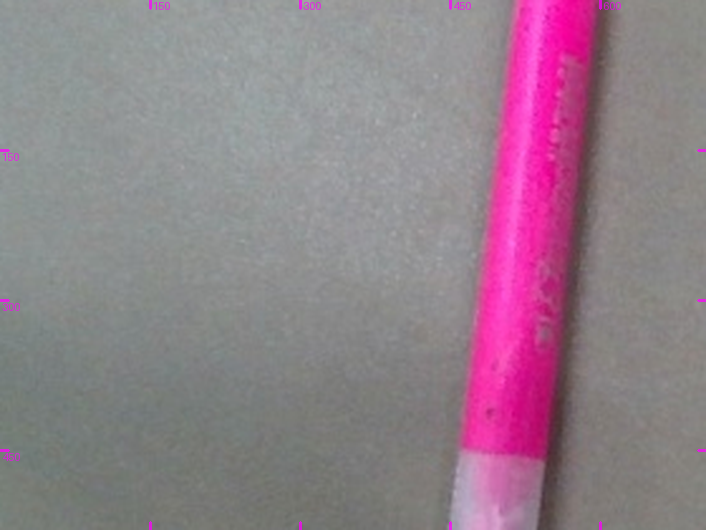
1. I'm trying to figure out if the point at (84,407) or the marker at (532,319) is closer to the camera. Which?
The marker at (532,319)
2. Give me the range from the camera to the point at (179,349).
About 8.0 in
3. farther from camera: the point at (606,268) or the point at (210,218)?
The point at (210,218)
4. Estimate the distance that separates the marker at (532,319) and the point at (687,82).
About 2.2 in
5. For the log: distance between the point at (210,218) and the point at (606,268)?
About 3.3 in
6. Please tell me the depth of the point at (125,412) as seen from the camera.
About 8.1 in
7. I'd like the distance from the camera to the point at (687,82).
About 7.0 in
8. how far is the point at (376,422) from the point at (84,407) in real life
About 2.5 in
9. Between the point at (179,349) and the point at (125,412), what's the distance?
About 0.7 in
